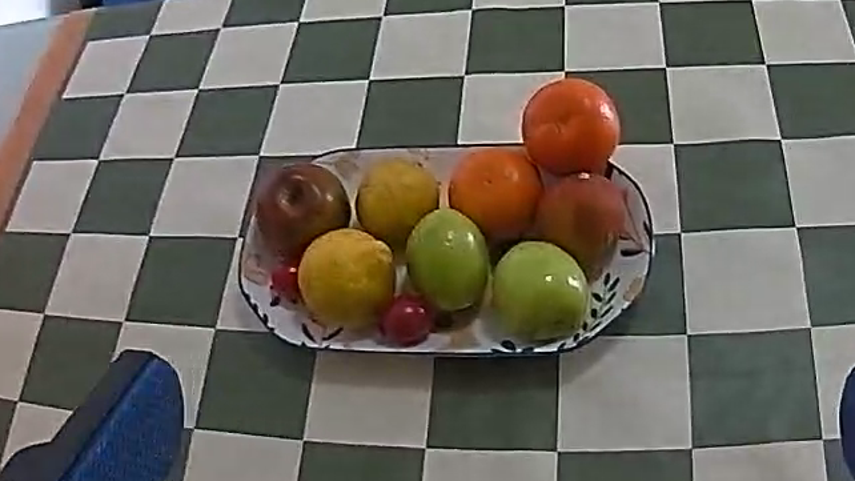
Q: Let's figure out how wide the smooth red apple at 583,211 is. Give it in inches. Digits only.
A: 2.2
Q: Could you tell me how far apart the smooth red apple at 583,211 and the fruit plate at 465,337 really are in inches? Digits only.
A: 4.2
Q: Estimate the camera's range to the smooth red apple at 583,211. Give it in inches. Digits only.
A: 19.1
